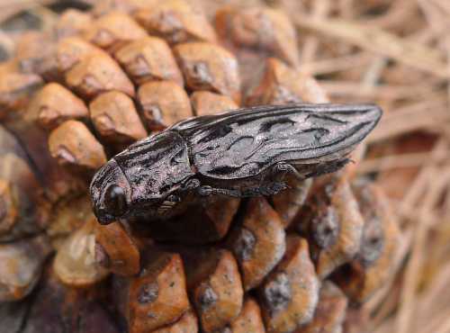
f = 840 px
How far back from the lens is the dark beetle at (228, 158)? Give it in centimetres. Digits only.
Answer: 7.8
how long the dark beetle at (228, 158) is? Give it in centimetres. Digits only.
Answer: 2.7
